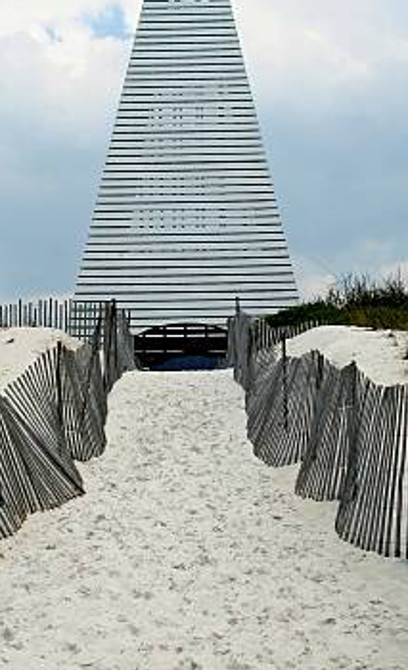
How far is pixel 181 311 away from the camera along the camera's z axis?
3756cm

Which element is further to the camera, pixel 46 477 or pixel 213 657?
pixel 46 477

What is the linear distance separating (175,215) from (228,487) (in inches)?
1112

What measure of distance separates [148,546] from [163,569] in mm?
704

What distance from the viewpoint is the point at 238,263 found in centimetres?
3841

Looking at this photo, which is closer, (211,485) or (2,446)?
(2,446)

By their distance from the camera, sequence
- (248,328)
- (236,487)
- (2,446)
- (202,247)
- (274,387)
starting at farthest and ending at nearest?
(202,247)
(248,328)
(274,387)
(236,487)
(2,446)

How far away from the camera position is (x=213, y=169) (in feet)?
130

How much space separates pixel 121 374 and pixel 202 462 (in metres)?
9.35

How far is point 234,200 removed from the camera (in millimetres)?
39267

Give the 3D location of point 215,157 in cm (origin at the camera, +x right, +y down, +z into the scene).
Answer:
(44, -672, 3973)

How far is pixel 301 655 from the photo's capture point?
6096mm

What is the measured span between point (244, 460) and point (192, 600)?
580cm

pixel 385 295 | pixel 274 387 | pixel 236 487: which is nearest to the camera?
pixel 236 487

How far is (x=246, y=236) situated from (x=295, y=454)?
89.9ft

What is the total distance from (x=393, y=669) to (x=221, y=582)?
1.92m

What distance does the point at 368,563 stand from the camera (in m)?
7.93

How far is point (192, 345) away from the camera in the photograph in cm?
3166

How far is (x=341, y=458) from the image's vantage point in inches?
379

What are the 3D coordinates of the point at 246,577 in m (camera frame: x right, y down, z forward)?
(0.30, 1.73, 7.75)

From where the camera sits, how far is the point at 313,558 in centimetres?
831

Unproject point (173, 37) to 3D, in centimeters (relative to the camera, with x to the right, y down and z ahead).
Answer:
(-121, -1187, 4134)

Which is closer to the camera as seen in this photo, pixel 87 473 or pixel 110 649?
pixel 110 649
